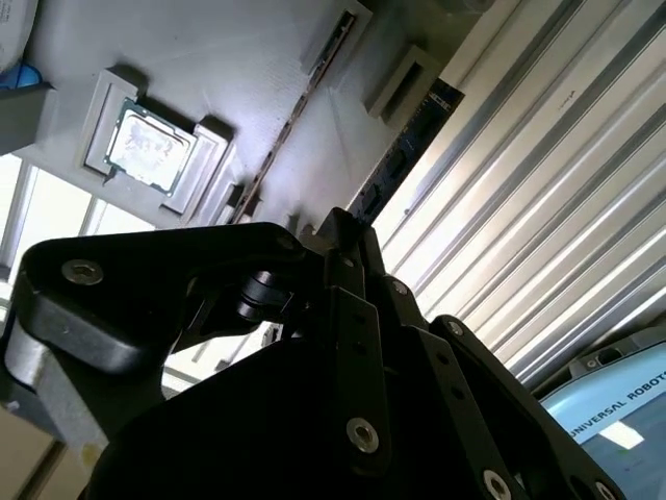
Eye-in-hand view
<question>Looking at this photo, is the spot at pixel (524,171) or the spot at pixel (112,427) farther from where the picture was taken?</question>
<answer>The spot at pixel (524,171)</answer>
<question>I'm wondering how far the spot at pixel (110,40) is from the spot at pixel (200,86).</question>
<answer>About 4.4 cm</answer>
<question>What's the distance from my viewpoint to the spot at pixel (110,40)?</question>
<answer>About 19.2 cm</answer>
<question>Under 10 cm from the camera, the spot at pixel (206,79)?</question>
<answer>No</answer>
